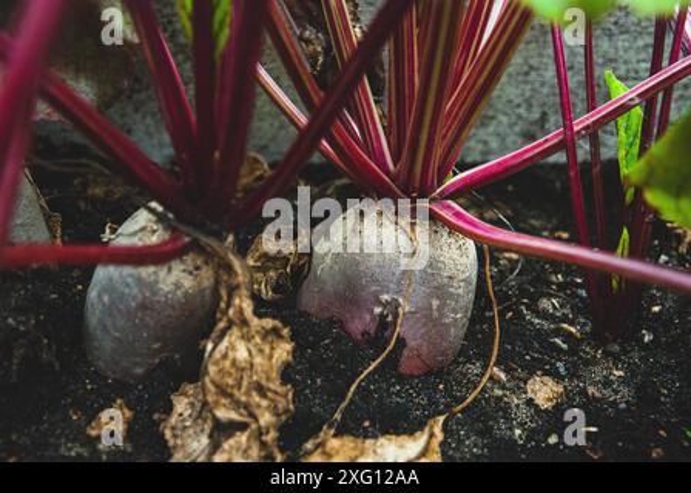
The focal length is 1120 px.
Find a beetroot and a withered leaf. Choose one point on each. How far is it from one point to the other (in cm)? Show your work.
Beetroot: pixel (391, 282), depth ≈ 48.6 cm
Withered leaf: pixel (384, 447), depth ≈ 44.9 cm
Difference in the image plane ≈ 6.5 cm
Depth difference = 48.6 − 44.9 = 3.7 cm
Straight-line distance = √(difference in the image plane² + depth difference²) = √(6.5² + 3.7²) = 7.5 cm
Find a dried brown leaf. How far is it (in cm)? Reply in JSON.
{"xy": [235, 384], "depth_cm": 43.7}
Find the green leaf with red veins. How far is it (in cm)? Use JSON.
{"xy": [626, 134], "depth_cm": 51.4}
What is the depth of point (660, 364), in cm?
52.7
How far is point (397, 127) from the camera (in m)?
0.493
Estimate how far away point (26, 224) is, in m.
0.490
